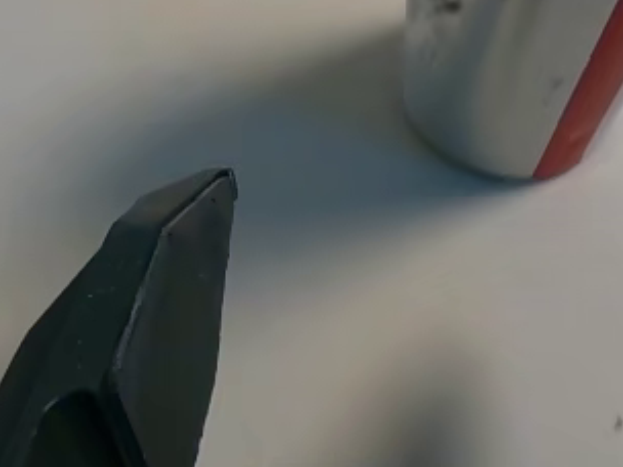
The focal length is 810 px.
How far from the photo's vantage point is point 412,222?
16.1 cm

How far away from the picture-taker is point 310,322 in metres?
0.152

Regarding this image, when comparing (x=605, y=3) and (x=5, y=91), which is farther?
(x=5, y=91)

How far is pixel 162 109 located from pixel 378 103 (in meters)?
0.045

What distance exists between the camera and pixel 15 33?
0.176m

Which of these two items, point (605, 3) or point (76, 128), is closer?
point (605, 3)

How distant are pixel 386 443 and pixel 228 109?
7.5 centimetres

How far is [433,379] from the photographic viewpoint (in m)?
0.148

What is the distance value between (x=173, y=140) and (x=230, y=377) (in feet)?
0.165

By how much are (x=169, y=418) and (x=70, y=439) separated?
0.014 m

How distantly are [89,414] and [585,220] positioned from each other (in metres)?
0.112

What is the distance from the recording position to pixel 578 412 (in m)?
0.145

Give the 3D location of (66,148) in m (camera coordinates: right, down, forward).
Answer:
(-0.048, -0.017, 0.166)

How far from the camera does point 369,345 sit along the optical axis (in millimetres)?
151

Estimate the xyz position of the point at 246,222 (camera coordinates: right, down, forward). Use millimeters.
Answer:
(-12, -2, 160)

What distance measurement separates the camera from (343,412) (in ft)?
0.477

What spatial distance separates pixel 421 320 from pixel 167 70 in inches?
2.97

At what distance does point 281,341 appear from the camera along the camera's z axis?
151 mm

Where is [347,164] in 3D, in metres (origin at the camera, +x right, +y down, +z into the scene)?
(0.008, -0.014, 0.166)

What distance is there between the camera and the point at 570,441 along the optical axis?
14.3cm
